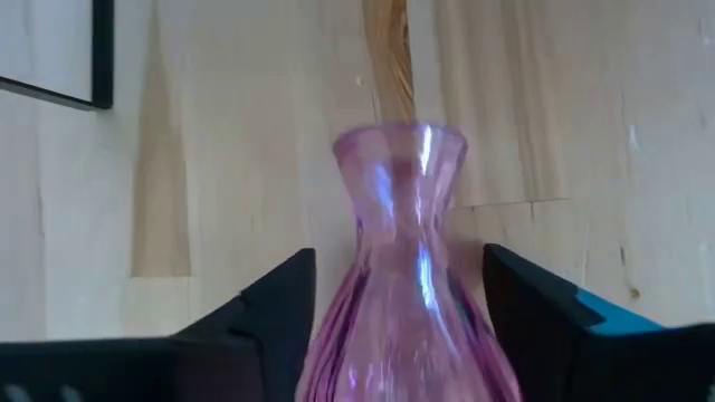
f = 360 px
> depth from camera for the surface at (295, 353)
8.2cm, roughly.
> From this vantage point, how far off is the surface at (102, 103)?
Approximately 13.6cm.
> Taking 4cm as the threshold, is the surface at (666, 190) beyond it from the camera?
Yes
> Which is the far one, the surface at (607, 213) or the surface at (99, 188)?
Farther: the surface at (99, 188)
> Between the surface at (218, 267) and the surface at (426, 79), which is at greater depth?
That would be the surface at (218, 267).
